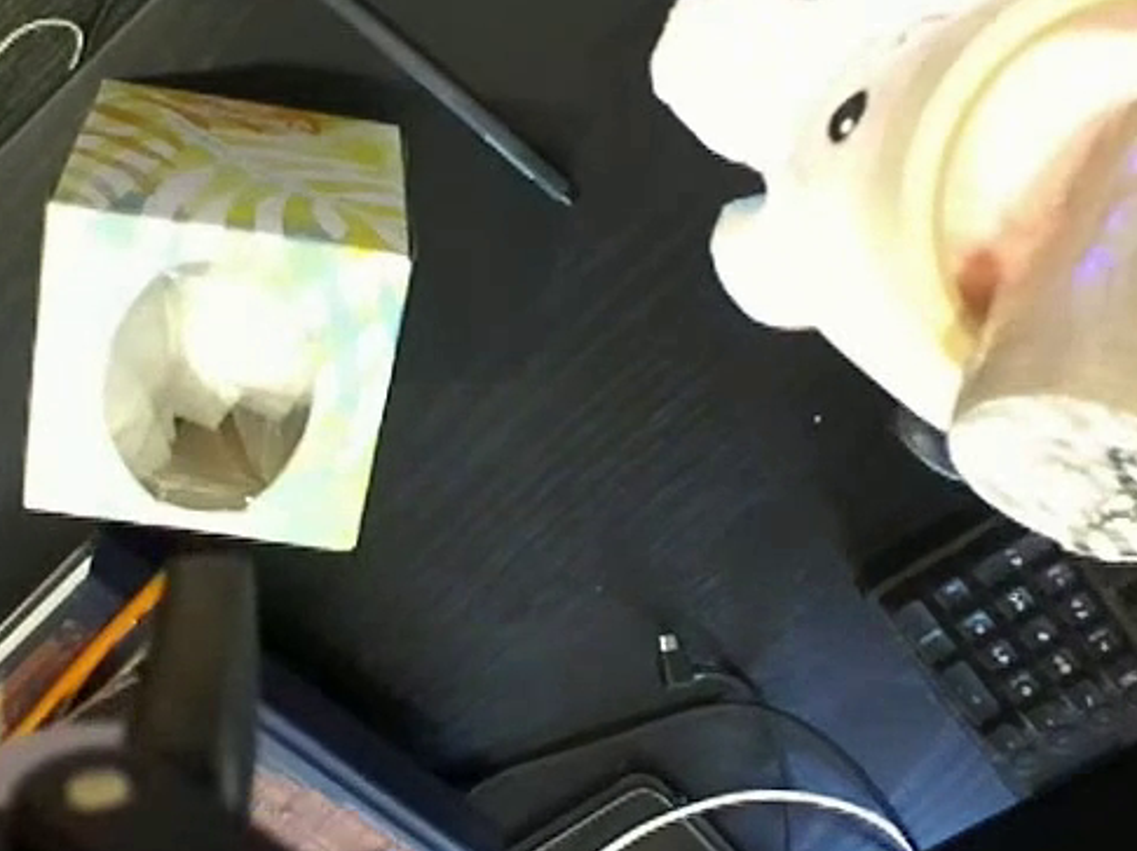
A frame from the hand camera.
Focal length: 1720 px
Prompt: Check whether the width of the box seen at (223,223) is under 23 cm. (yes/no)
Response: yes

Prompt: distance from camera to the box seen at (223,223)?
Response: Roughly 0.532 m.

